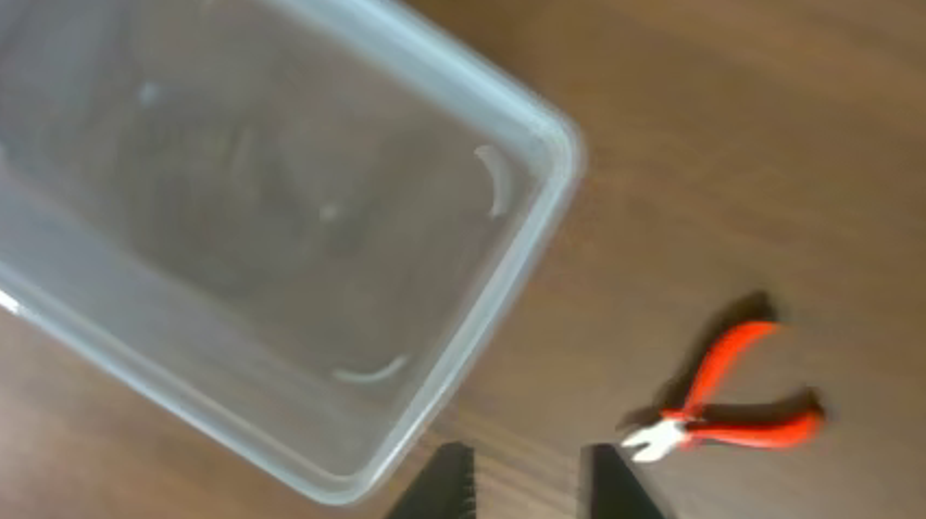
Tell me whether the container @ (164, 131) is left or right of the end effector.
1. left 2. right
1
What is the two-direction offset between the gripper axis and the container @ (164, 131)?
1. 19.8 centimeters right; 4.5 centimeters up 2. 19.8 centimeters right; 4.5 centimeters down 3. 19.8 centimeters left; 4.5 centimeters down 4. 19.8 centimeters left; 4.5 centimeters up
3
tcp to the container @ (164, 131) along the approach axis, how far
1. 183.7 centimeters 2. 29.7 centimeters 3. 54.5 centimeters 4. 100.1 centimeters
2
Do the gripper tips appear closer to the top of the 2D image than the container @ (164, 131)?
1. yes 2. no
2
